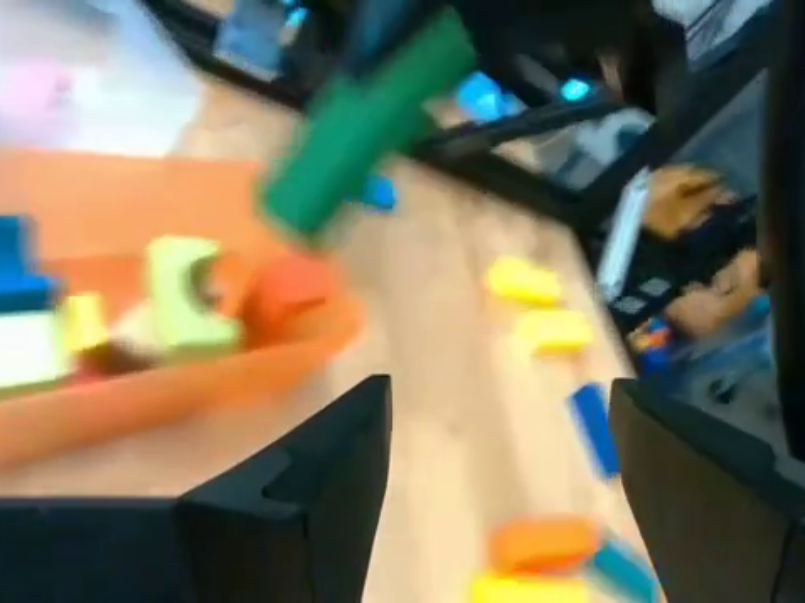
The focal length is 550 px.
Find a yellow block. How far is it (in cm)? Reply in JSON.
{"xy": [524, 283], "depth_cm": 51.2}
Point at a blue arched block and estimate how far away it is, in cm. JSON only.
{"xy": [0, 285], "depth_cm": 22.4}
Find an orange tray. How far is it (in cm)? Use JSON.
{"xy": [105, 202], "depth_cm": 27.9}
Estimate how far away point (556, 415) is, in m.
0.447
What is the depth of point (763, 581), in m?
0.063
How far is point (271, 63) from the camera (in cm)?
50.4
